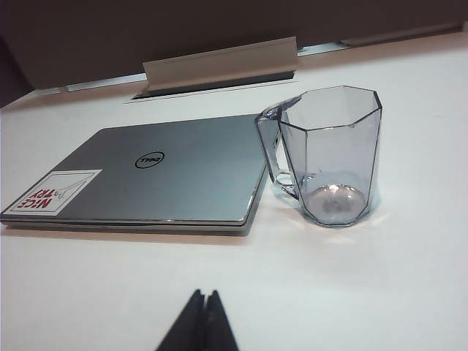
Q1. Work out how far the cup is from the camera's viewpoint.
A1. 0.252m.

Q2. You're trying to reach the laptop. Move left or right?
A2. Left.

Q3. In this picture, the cup is left of the gripper or right?
A3. Right.

Q4. I want to know how far the laptop is from the camera.
A4. 0.405m.

